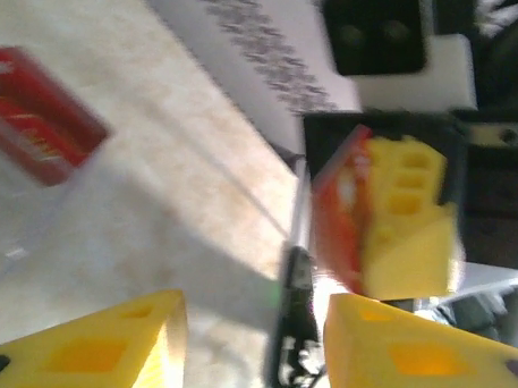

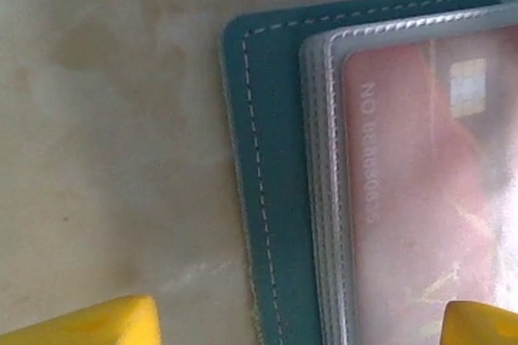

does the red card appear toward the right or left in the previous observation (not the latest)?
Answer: left
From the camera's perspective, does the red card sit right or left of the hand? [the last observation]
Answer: right
